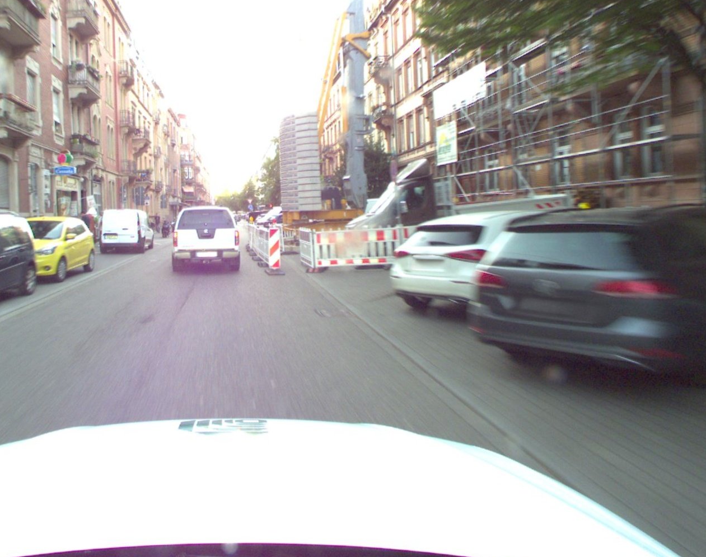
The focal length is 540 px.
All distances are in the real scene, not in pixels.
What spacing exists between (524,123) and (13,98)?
62.8 ft

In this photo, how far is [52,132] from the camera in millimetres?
21034

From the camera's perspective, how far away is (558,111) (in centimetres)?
2188

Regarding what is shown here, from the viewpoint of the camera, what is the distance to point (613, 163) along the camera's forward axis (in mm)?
19444

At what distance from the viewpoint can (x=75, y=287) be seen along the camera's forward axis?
10869 mm

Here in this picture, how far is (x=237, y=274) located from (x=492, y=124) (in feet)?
49.7

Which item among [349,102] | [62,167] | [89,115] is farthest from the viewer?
[89,115]

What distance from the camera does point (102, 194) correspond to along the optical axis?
30.6 m

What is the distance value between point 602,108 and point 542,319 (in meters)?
16.5

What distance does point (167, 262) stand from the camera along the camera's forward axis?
1708 cm

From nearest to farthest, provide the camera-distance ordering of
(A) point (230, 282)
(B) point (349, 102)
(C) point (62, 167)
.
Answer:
(A) point (230, 282) < (C) point (62, 167) < (B) point (349, 102)

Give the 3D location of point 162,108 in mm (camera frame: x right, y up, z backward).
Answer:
(-21835, 19211, -57465)

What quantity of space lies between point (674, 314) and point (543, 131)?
19.6 m

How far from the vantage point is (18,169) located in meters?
17.3

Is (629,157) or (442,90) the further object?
(442,90)

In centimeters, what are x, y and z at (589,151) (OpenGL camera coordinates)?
(692, 399, -1880)

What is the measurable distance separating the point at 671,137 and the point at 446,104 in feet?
48.1

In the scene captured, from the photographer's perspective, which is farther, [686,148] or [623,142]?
[623,142]

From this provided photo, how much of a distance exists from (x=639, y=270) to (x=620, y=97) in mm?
15174

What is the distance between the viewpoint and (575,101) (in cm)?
1765

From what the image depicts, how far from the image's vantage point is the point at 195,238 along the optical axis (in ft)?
43.7

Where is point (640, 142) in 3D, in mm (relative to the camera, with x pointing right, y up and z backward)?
(7441, 3772, -16892)

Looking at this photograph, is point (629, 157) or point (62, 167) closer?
point (629, 157)
